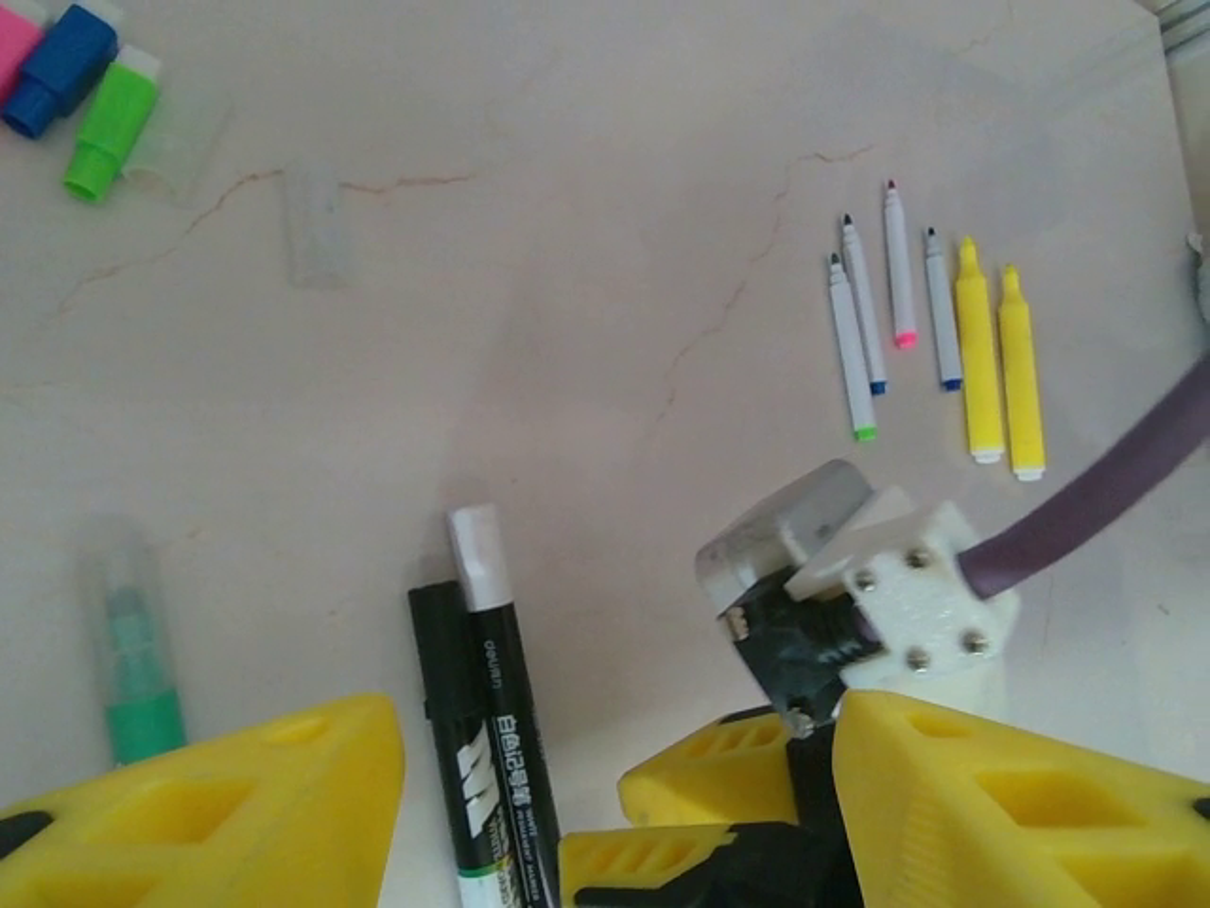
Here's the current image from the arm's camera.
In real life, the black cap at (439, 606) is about 3.9 cm long.
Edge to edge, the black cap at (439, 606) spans 1.4 cm.
